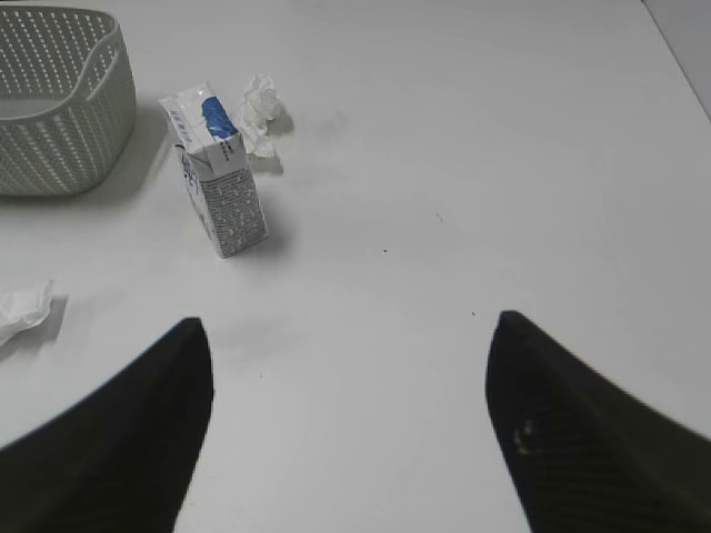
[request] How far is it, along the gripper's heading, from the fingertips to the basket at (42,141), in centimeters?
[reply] 29.2 centimeters
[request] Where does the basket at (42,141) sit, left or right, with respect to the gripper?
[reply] Left
